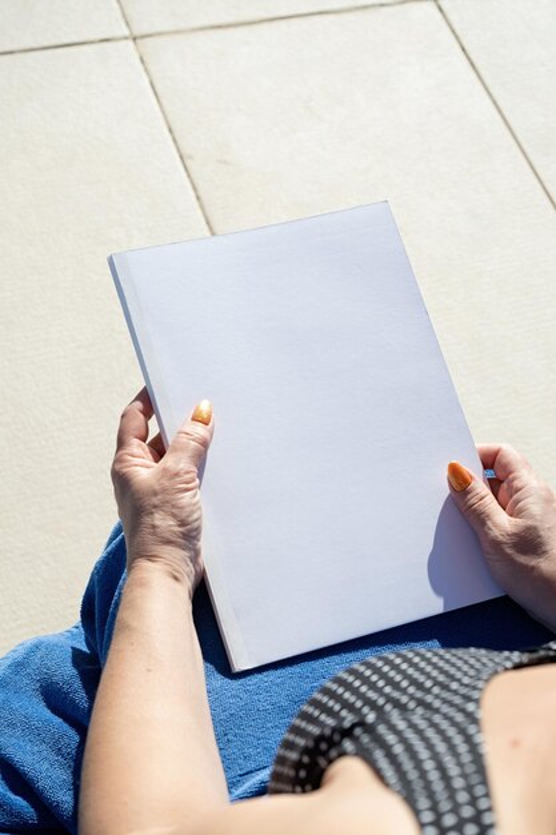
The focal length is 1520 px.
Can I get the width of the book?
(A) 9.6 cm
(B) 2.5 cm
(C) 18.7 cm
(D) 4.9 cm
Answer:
C
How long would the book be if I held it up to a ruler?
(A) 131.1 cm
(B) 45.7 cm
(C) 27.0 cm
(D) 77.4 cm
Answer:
C
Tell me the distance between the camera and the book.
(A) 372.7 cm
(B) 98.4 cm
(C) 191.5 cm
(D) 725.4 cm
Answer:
B
